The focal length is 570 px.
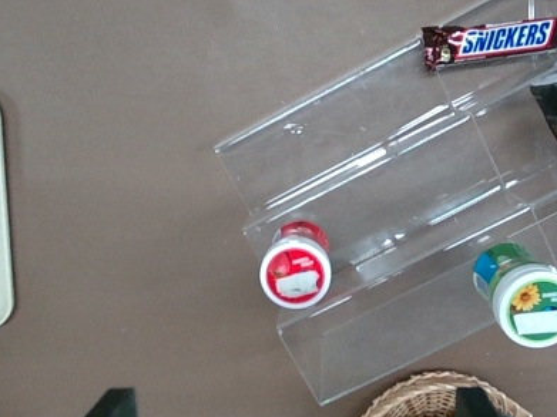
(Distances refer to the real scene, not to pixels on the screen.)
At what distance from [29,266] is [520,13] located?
56.5 cm

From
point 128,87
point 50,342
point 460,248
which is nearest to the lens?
point 460,248

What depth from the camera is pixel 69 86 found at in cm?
58.8

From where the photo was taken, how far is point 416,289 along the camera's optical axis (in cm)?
50.1

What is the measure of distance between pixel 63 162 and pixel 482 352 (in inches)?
18.99

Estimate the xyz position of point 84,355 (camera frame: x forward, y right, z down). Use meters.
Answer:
(0.642, -0.207, 0.158)

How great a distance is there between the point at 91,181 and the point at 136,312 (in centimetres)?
14.6

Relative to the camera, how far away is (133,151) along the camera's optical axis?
0.59 metres

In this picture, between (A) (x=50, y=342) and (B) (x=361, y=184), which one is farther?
(A) (x=50, y=342)

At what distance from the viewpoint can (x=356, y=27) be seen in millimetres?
550

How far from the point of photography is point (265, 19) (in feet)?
1.83

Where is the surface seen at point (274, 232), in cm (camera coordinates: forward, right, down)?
(54.1, -0.3, 2.3)

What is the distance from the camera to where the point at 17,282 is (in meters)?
0.63

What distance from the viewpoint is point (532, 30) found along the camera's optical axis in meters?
0.49

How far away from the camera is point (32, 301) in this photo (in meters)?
0.63

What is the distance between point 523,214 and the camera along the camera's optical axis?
46.1 centimetres

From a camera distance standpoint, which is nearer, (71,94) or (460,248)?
(460,248)

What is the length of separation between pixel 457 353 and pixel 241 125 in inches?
13.21

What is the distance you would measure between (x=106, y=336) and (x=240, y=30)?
35.4 cm

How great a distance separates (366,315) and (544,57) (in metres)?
0.30

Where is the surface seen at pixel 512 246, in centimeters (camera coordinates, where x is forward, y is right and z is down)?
(39.8, 17.0, 2.8)

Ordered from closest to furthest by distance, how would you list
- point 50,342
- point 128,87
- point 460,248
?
point 460,248
point 128,87
point 50,342

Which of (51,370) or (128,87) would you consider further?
(51,370)
